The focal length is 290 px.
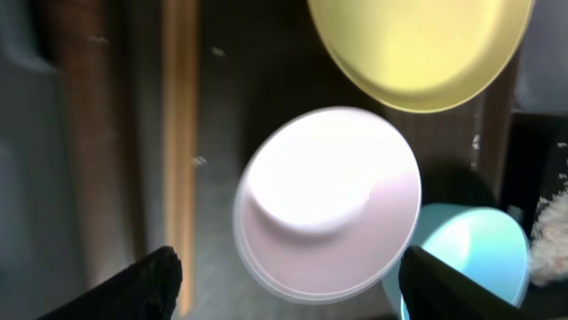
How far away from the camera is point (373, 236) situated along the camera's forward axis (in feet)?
0.689

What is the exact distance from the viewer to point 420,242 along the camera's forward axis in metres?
0.202

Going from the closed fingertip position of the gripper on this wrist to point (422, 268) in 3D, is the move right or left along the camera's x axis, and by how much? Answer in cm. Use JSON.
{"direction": "right", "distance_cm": 3.9}

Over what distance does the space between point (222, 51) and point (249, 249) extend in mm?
124

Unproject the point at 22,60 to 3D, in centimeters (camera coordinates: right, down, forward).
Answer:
(-12.5, -4.8, 13.5)

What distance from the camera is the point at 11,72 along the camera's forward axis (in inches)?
5.07

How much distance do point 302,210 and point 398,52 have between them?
0.139 meters

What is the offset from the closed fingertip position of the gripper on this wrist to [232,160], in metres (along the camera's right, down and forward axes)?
(-0.036, -0.034, 0.103)

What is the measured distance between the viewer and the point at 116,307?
0.062 metres

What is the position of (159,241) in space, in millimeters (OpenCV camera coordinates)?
(-86, 54, 194)

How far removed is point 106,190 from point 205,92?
88 millimetres

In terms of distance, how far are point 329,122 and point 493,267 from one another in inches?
7.91

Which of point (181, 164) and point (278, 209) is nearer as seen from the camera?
point (181, 164)

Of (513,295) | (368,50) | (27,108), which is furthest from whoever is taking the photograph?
(513,295)

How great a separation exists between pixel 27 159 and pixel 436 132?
278 mm

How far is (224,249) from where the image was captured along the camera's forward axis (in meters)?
0.209

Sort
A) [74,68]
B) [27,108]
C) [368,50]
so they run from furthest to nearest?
1. [368,50]
2. [74,68]
3. [27,108]

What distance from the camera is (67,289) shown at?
174 millimetres

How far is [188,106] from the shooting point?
0.601 ft

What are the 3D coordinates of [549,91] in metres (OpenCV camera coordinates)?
(0.240, -0.063, 0.260)

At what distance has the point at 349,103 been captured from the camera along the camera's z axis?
0.214 metres

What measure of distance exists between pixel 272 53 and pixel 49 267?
191 millimetres

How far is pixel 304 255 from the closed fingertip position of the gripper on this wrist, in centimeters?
12.4

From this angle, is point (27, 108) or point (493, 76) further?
point (493, 76)

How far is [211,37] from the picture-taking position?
18.1 cm

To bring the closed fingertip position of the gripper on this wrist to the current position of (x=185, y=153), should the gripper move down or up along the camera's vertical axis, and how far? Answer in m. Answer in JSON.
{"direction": "up", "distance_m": 0.038}

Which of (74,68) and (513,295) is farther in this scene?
(513,295)
